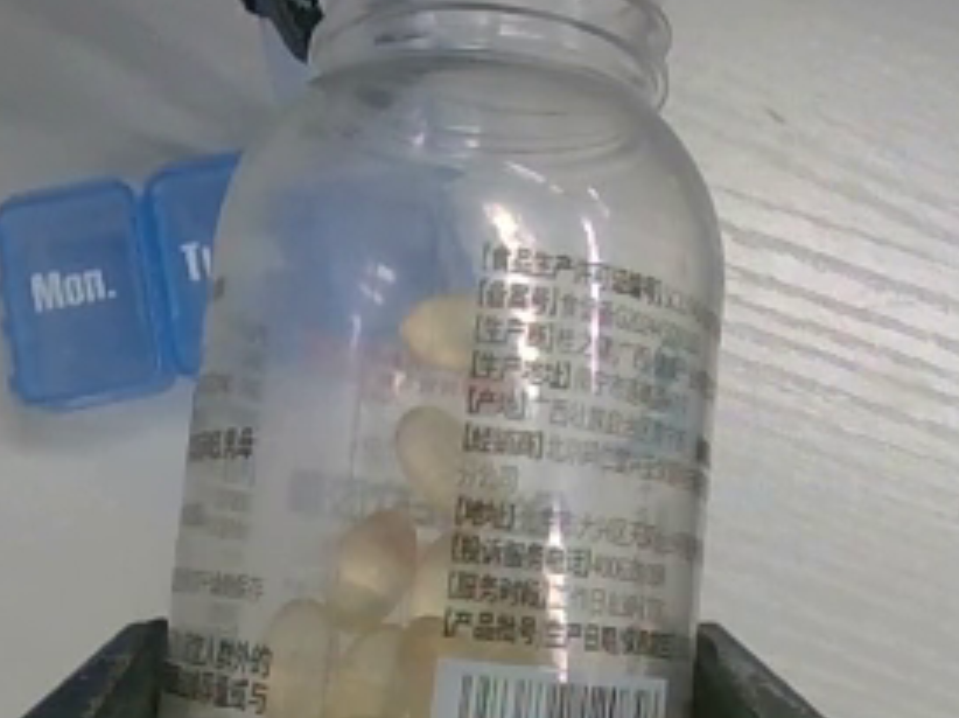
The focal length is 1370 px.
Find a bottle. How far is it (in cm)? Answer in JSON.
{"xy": [449, 429], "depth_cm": 11.6}
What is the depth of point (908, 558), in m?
0.261
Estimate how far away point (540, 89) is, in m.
0.124
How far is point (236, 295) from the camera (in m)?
0.127
